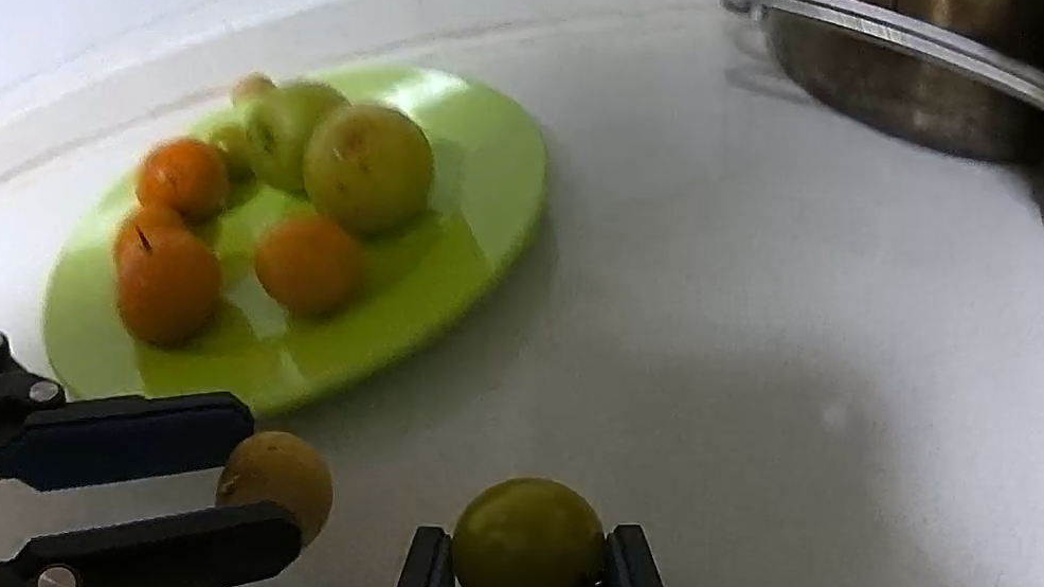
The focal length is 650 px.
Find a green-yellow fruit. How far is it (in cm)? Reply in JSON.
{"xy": [529, 549], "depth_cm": 10.8}
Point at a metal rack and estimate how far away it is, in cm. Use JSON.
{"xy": [906, 27], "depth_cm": 20.6}
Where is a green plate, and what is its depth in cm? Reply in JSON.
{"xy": [485, 172], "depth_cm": 24.2}
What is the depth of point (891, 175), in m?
0.250
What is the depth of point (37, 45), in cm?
31.1
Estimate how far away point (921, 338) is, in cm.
19.1
